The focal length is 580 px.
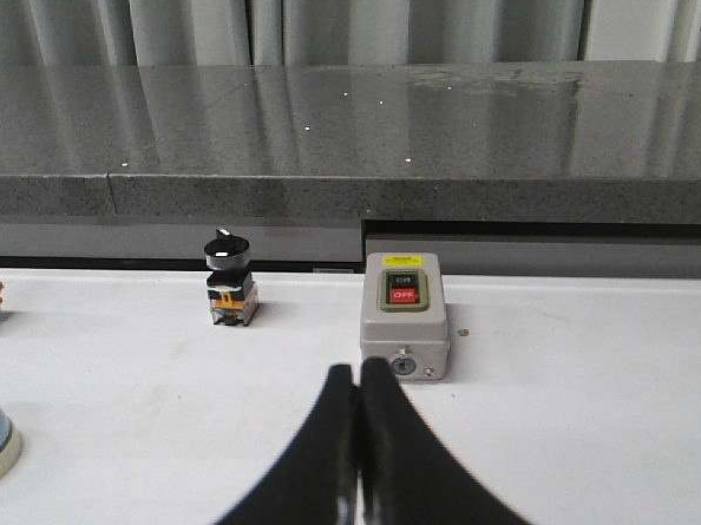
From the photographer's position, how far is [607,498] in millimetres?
312

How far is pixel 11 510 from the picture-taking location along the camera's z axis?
319mm

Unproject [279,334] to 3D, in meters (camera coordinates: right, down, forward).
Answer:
(-0.056, 0.056, 0.457)

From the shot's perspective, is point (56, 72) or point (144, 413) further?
point (56, 72)

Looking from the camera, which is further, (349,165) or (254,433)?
(349,165)

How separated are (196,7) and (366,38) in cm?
31.4

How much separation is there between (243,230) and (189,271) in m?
0.07

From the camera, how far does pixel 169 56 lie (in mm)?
1114

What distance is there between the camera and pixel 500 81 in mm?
863

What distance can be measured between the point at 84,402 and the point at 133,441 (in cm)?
5.8

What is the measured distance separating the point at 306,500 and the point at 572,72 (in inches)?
38.69

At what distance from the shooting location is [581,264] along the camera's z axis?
519 millimetres

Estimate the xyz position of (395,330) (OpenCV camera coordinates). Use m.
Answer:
(0.030, 0.045, 0.380)

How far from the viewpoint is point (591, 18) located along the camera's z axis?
100.5 centimetres

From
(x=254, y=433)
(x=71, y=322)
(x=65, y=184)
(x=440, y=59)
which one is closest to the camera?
(x=254, y=433)

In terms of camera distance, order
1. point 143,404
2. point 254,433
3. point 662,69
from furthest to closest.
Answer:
point 662,69, point 143,404, point 254,433

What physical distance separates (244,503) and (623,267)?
0.51m

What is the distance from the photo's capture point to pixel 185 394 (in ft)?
1.31

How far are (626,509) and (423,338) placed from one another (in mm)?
144

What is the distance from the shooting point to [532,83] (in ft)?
2.78

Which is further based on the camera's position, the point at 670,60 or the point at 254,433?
the point at 670,60

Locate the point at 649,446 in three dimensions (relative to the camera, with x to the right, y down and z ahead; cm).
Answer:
(17.4, 10.7, 34.3)

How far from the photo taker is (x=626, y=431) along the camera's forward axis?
0.35 meters
